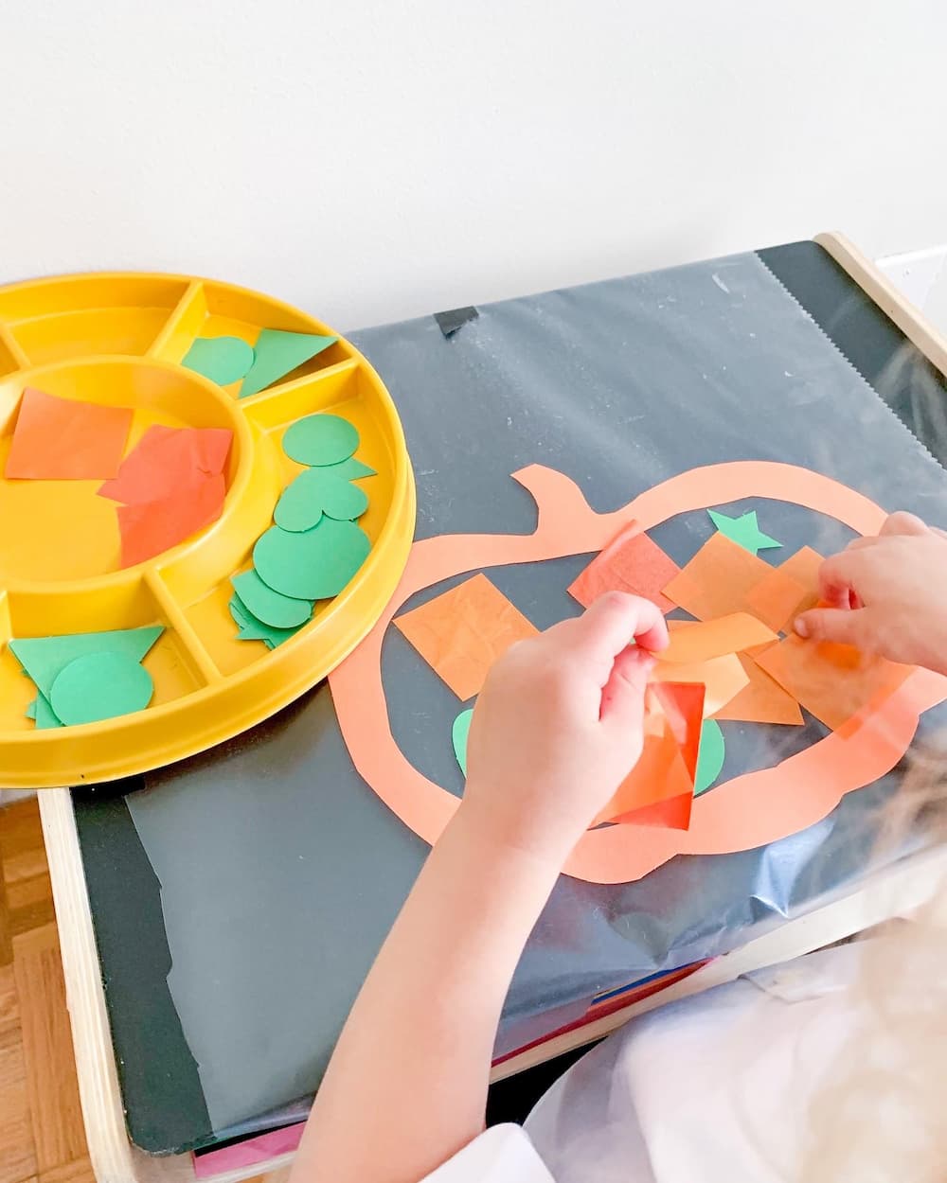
Query: The green paper scrap near (79, 646), length end to end? Round it.
Result: 5 centimeters.
Query: Figure out the length of the green paper star shape near (743, 531). Round it.
Result: 3 centimeters.
Query: Give the true size of the green paper circle near (312, 558) along its longest axis. Round it.
Result: 4 centimeters.
Query: open gripper how much for the orange tissue paper rectangle near (465, 633)? Round it.
Result: 4 centimeters.
Query: What's the depth of the green paper scrap near (79, 646) in this frame? Round it.
Result: 54 centimeters.
